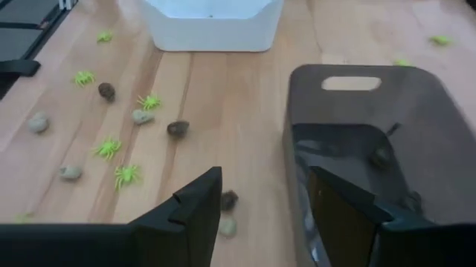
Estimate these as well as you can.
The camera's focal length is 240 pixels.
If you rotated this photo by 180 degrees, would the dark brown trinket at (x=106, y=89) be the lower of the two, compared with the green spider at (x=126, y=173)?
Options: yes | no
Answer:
yes
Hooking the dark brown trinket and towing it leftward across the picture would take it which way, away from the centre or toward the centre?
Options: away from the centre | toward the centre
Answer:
away from the centre
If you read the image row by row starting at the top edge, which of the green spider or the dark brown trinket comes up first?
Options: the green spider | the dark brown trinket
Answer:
the dark brown trinket
